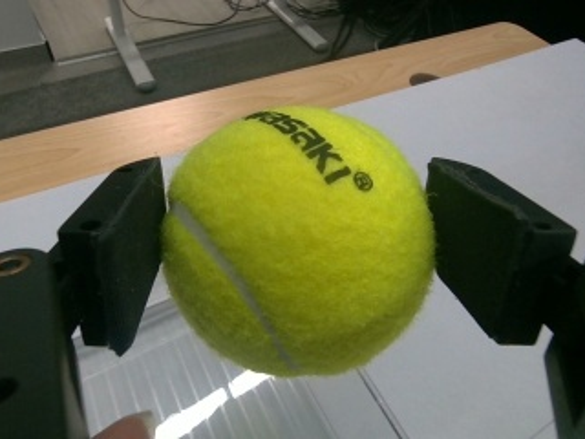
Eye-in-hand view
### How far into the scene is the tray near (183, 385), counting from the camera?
21.9cm

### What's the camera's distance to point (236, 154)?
7.2cm

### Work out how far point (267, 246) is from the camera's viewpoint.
6.6cm

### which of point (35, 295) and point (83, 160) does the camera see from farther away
point (83, 160)

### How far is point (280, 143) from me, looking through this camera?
7.0cm

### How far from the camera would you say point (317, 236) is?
6.6cm

